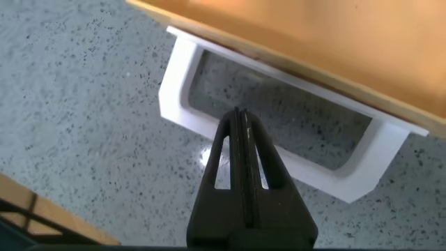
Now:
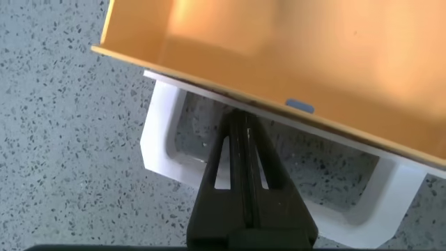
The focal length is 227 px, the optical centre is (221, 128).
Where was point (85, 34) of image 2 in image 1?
out of view
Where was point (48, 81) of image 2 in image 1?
[80, 40]
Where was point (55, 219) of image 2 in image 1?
[79, 164]
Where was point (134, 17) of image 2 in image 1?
out of view
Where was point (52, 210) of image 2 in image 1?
[77, 155]
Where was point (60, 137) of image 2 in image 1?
[88, 91]
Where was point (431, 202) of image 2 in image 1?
[417, 172]
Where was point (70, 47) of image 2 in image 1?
[101, 10]
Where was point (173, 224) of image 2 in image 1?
[180, 175]
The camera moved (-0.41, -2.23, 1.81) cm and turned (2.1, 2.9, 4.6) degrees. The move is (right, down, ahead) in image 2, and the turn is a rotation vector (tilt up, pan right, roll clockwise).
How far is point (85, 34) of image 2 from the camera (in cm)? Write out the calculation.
Match in image 1: out of view, so can't triangulate
Estimated depth ≈ 16.5 cm
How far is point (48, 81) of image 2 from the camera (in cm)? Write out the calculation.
Match in image 1: (80, 40)
Lens distortion: small
With the camera's turn undone = (80, 40) rotated by (-2.1, -2.9, -4.6) degrees = (59, 59)
Parallax in y = 59 - 81 = -22 px
Pixels from centre = 59 - 128 = -69 px
Depth = (focal length × move down - pixels from centre × move ahead) / parallax = (227 × (-2.23) - (-69) × 1.81) / (-22) = (-506.21 - (-124.89)) / (-22) = -381.32 / (-22) = 17.3 cm
